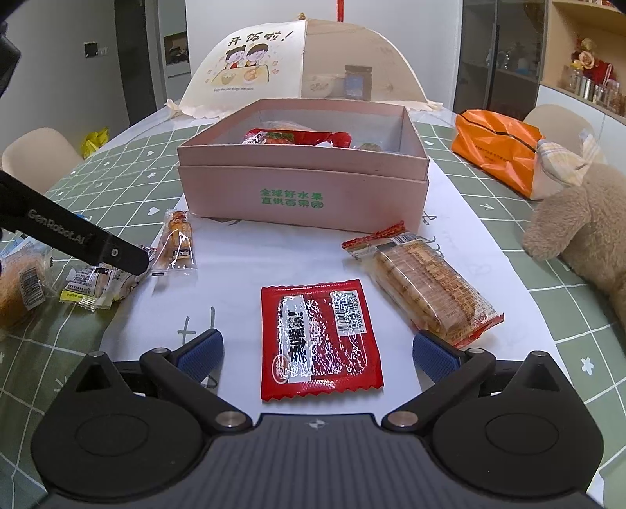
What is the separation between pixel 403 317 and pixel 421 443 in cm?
12.2

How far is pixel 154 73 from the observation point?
274.1 centimetres

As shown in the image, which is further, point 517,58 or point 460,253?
point 517,58

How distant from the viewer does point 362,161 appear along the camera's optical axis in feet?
0.622

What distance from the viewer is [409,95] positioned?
639 mm

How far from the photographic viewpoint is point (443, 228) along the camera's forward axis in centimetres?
23.6

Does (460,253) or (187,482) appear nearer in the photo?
(187,482)

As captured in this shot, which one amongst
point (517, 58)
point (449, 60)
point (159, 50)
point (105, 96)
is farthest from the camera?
point (159, 50)

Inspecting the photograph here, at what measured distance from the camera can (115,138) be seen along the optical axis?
554 mm

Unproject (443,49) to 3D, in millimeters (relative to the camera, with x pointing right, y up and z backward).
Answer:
(858, 1457, -1433)

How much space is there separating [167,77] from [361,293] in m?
4.312

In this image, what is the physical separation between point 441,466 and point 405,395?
0.096 m

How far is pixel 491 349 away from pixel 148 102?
3981 millimetres

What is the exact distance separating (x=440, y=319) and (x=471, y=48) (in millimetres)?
2040

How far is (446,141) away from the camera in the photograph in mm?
417

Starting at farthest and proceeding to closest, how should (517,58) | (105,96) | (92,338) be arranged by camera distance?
(105,96)
(517,58)
(92,338)

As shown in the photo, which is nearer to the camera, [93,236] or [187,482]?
[187,482]

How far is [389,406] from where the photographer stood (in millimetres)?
127

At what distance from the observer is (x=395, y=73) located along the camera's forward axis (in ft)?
2.022

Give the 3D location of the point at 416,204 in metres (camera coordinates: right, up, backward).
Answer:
(0.073, 0.044, -0.202)

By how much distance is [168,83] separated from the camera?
118.46 inches

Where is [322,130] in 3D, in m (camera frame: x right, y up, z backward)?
(0.008, 0.176, -0.354)
